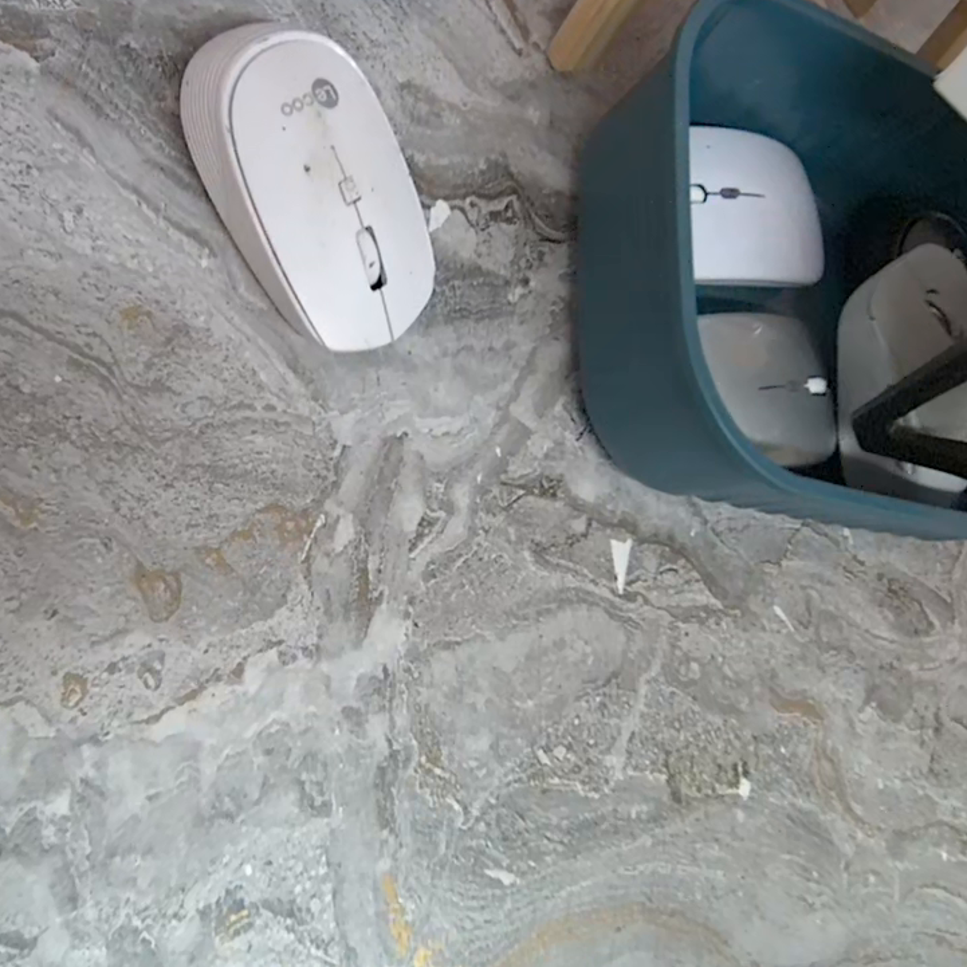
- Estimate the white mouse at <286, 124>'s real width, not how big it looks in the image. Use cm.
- 5.8 cm
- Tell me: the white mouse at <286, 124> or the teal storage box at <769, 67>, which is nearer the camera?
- The white mouse
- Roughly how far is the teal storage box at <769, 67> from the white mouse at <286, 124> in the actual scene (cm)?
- 19.5 cm
